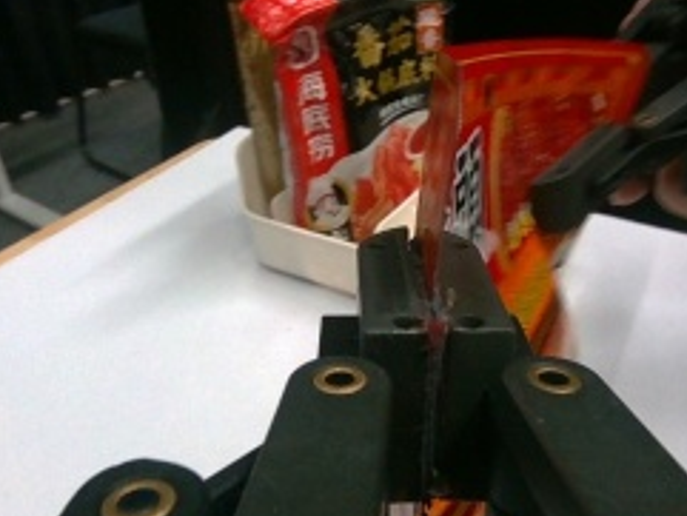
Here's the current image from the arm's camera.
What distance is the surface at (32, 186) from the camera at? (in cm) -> 191.5 centimetres
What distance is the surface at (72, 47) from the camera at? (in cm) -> 234.7 centimetres
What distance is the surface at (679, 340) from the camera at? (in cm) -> 39.6 centimetres
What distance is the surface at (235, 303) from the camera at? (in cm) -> 43.6 centimetres
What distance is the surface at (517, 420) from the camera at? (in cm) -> 6.8 centimetres
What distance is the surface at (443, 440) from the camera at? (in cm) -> 8.3 centimetres
